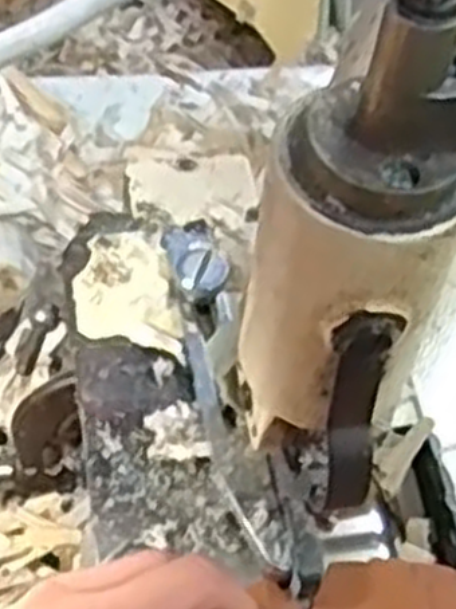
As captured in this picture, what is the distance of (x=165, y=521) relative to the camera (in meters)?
0.367

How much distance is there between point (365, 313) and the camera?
10.07 inches

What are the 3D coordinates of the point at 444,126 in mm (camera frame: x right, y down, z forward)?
(46, -37, 233)

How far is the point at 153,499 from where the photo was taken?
375 millimetres

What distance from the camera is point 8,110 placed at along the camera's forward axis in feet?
2.144

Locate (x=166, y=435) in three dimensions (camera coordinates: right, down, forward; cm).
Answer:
(-2.2, 4.8, 38.7)

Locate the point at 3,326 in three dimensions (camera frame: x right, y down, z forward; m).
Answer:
(-0.108, 0.011, 0.513)

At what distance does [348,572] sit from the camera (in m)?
0.361

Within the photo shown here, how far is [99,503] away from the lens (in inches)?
14.68

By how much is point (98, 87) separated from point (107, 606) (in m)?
0.436

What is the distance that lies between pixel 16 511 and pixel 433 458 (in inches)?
8.11

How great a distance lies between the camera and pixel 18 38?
28.1 cm

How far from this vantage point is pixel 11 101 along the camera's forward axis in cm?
65.7

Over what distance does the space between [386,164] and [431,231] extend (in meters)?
0.018

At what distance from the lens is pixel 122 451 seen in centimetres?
38.7
